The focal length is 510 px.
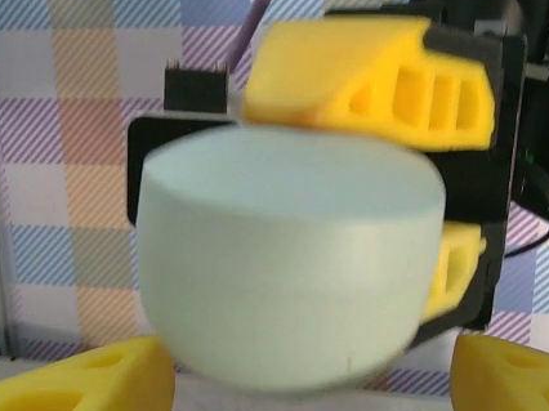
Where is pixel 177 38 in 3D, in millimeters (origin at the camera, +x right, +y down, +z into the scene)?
(-121, -209, 627)

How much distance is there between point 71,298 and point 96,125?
25.5 centimetres

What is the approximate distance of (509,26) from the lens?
0.195 meters

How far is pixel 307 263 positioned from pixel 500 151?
0.100 metres

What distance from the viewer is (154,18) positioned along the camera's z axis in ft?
2.055

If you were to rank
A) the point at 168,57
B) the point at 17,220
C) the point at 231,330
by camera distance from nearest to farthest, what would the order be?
the point at 231,330 < the point at 168,57 < the point at 17,220

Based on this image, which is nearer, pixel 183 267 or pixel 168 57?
pixel 183 267

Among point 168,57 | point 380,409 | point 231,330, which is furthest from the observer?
point 168,57

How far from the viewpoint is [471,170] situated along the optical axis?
139 millimetres

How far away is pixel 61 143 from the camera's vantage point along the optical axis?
69.3 cm

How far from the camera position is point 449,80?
0.331 feet

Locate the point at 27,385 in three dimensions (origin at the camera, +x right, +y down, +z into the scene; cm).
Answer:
(-3.3, 2.4, 7.2)

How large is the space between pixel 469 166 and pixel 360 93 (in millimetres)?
67

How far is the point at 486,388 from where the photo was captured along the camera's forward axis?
0.240 feet

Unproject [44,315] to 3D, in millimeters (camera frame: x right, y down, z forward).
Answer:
(-333, 158, 766)

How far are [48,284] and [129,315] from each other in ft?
0.417

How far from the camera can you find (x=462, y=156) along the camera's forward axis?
0.139 meters

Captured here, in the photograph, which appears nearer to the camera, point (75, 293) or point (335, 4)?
point (335, 4)

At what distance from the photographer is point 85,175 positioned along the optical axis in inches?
27.46

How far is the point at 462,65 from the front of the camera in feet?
0.339

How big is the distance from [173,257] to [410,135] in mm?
55

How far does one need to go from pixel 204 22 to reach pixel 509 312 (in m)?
0.525

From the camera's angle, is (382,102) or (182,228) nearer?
(182,228)
